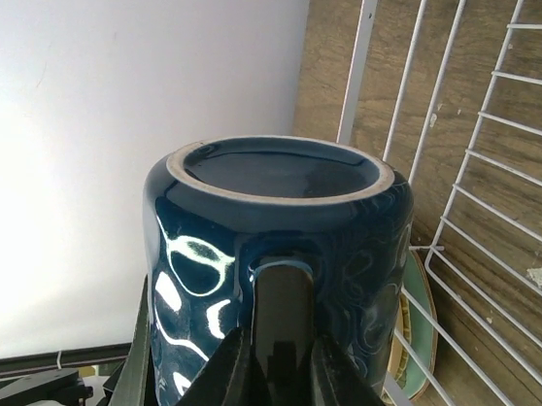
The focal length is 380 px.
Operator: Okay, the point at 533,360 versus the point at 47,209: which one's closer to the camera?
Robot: point at 533,360
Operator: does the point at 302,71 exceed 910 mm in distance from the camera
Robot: no
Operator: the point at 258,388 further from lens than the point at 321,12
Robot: no
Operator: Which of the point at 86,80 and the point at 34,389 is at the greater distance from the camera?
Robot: point at 86,80
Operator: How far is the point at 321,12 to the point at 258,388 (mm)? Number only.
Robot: 595
